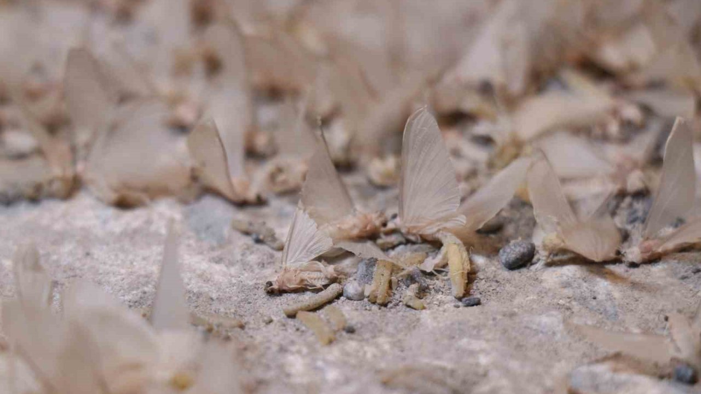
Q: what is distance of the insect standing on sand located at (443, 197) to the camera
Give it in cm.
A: 10.6 cm.
